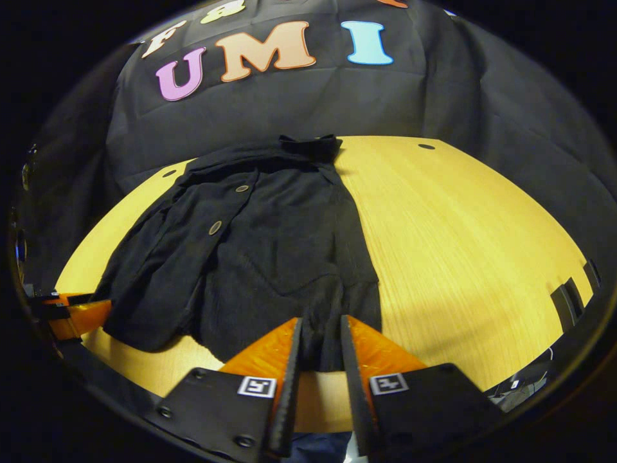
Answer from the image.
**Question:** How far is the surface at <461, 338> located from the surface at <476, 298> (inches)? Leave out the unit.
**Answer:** 1.8

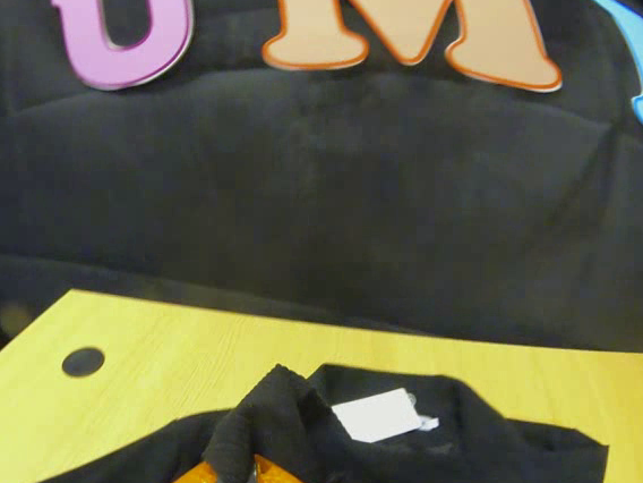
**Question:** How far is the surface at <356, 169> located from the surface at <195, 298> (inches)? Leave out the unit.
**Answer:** 12.2

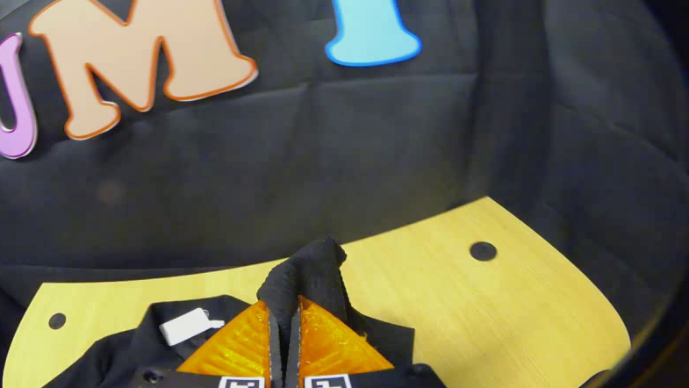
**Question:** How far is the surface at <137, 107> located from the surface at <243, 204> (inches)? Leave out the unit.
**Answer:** 10.3

